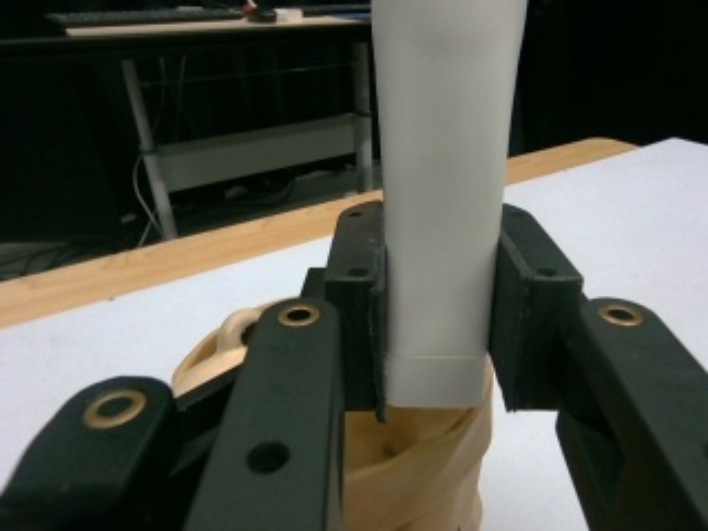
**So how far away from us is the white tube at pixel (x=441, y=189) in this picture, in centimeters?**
9 cm.

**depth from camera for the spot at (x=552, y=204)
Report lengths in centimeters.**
About 39 cm from the camera.

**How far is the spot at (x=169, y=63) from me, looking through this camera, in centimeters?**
163 cm.

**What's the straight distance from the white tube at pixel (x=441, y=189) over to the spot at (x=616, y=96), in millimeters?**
I get 1236 mm.

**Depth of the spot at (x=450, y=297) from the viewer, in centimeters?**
9 cm.

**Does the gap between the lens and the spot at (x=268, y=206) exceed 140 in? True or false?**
False.

